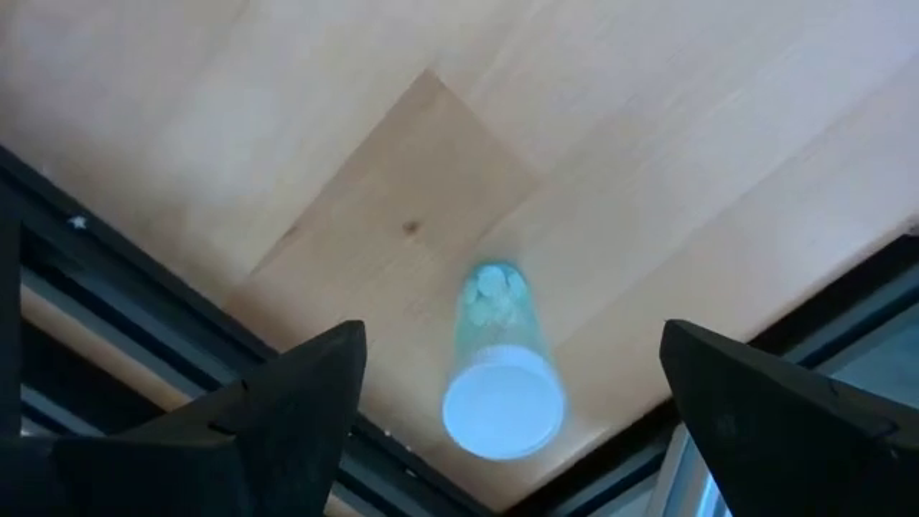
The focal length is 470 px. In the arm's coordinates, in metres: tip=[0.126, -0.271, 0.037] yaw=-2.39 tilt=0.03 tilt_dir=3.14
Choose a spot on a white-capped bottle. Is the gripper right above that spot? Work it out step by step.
White-capped bottle: pixel (500, 385)
Going straight down, the gripper lands at: (506, 344)
Offset right in the image ≈ -0.003 m
Offset up in the image ≈ 0.000 m
Image right, in the arm's axes = (cos(yaw), sin(yaw)) = (cos(-2.39), sin(-2.39)) = (-0.731, -0.683)
Image up, in the arm's axes = (-sin(yaw), cos(yaw)) = (0.683, -0.731)
Move = offset right × image right + offset up × image up = -0.003 × (-0.731, -0.683) + 0.000 × (0.683, -0.731) = (0.002, 0.002) m
New position = tip + move = (0.126, -0.271) + (0.002, 0.002) = (0.128, -0.269) m
Distance to move = √(0.002² + 0.002²) = 0.003 m
Lined up (within 0.02 m)? 0.003 < 0.02, so yes
